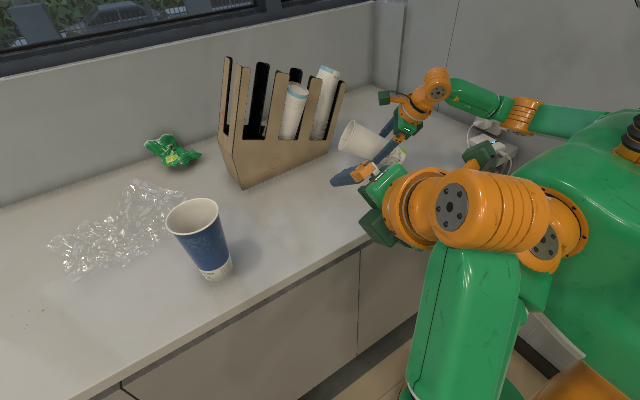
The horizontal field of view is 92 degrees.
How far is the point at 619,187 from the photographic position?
31.9 centimetres

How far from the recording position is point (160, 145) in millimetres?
934

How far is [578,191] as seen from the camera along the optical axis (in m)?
0.32

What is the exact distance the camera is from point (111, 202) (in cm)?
83.8

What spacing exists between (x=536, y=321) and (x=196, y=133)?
4.452 feet

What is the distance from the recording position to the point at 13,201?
856 millimetres

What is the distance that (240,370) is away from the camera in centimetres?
74.9

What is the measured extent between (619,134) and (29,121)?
1.19 metres

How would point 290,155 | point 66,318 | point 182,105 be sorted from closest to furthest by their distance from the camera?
1. point 66,318
2. point 290,155
3. point 182,105

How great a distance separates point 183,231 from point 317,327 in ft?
1.54

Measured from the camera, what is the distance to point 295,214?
2.478 feet

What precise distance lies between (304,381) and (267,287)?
59.2 centimetres

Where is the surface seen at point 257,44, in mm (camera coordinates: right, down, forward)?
(-199, -495, 983)

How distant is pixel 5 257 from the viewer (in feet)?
2.33

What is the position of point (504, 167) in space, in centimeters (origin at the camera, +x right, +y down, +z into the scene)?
(57.2, -10.1, 95.7)

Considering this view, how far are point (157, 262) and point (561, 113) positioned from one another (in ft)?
2.83

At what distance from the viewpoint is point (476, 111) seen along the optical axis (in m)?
0.66

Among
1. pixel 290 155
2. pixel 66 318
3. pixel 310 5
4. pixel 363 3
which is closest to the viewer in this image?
pixel 66 318

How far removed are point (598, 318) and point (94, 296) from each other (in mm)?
808

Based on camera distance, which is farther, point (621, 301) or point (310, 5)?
point (310, 5)

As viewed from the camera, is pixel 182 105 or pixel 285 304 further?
pixel 182 105

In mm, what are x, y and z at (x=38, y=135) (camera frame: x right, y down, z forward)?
(-737, -169, 808)

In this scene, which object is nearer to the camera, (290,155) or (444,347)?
(444,347)
